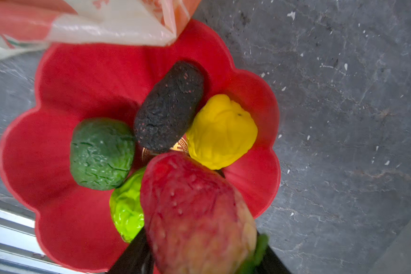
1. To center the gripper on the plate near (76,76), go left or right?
left
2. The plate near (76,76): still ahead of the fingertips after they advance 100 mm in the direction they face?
no
